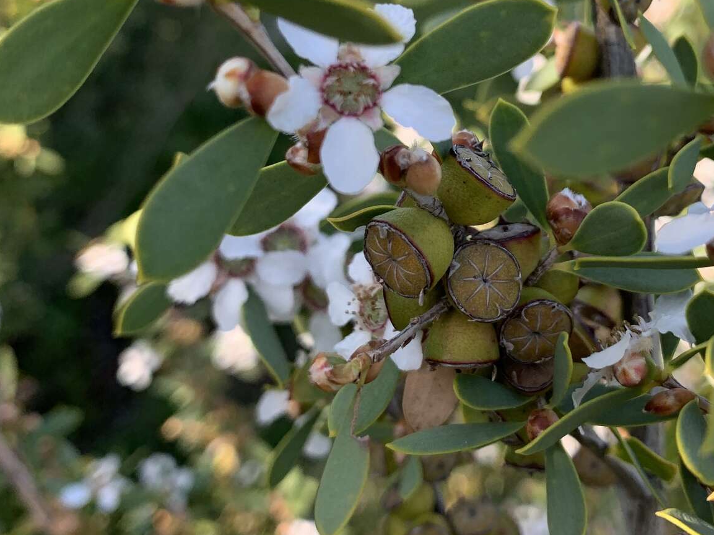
Question: Give your best guess for how wide the white flower @ column 354, row 98 is.
Answer: around 0.7 in

Question: Can you tell how far the white flower @ column 354, row 98 is from the camera?
Answer: around 5.9 in

